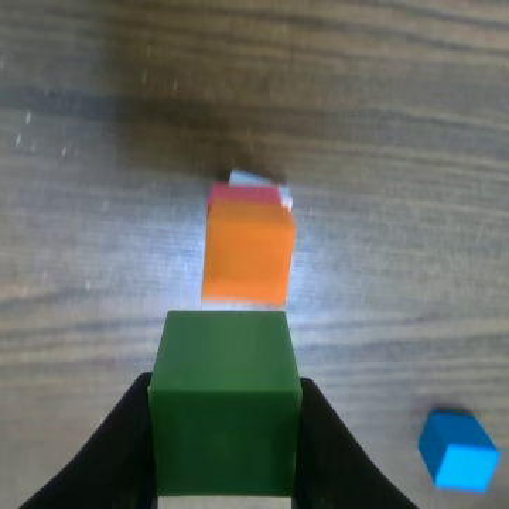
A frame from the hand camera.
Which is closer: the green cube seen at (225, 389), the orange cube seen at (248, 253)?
That's the green cube.

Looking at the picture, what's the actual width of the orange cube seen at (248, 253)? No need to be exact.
About 3 cm.

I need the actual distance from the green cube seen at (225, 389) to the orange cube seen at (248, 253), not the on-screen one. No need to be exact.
It comes to 7 cm.

